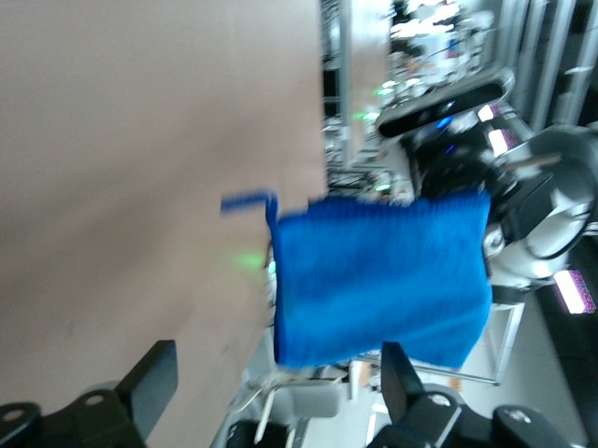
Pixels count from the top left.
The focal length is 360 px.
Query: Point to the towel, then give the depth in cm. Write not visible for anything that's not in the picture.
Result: (382, 286), 21.1cm
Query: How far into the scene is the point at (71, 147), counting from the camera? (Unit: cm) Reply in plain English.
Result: In this image, the depth of the point at (71, 147) is roughly 45.0cm.
